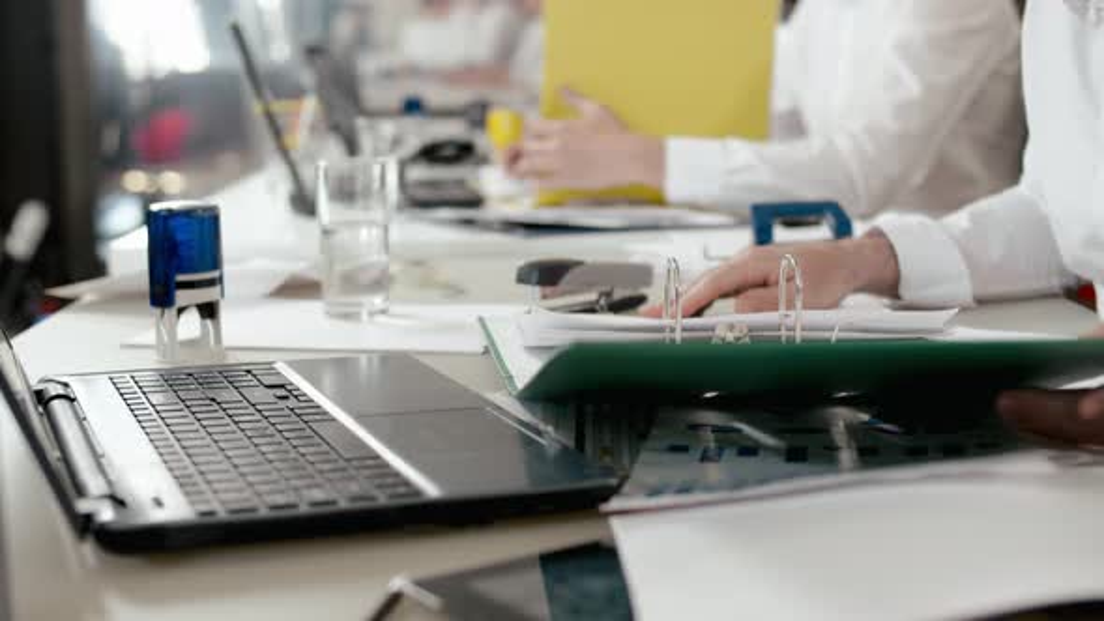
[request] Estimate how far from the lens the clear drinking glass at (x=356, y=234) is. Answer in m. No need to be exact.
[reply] roughly 1.7 m
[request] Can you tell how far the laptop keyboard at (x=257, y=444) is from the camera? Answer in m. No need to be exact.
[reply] roughly 1.2 m
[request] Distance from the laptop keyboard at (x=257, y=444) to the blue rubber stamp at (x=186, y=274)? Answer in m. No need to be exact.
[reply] roughly 0.3 m
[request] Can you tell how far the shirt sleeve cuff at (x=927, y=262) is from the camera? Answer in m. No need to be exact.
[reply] roughly 1.7 m
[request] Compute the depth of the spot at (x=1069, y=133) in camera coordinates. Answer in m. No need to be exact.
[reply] roughly 1.7 m
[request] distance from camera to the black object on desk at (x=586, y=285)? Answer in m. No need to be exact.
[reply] roughly 1.6 m
